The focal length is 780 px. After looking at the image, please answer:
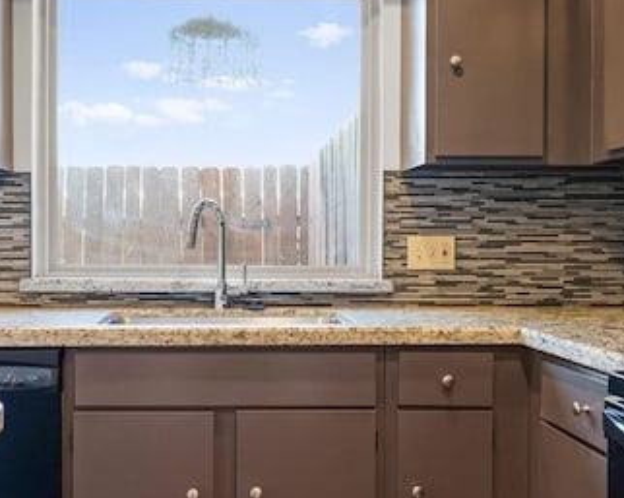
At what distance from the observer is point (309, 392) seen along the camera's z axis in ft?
6.56

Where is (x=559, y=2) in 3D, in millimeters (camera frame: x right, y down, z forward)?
(693, -703, 2354)

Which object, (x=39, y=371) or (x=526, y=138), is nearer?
(x=39, y=371)

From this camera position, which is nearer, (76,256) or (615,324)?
(615,324)

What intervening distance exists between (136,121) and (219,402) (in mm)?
1081

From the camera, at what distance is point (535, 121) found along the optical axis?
7.73 ft

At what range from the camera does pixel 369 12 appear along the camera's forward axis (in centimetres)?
265

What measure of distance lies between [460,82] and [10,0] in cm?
141

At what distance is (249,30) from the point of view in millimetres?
2624

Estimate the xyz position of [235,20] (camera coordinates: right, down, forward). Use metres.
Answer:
(-0.26, -0.77, 2.62)

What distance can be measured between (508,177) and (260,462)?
49.6 inches

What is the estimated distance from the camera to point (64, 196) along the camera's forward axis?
8.36ft

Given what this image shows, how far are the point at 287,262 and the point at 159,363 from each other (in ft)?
2.66

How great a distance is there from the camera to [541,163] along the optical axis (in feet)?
7.82

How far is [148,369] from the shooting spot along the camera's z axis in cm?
193

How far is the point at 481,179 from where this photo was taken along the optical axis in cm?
263

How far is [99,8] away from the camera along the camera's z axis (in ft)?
8.40

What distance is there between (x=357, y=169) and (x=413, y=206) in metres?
0.22

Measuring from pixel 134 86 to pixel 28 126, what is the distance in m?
0.38

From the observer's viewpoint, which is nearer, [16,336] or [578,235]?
[16,336]

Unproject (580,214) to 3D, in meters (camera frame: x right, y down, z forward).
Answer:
(0.85, -0.11, 2.67)
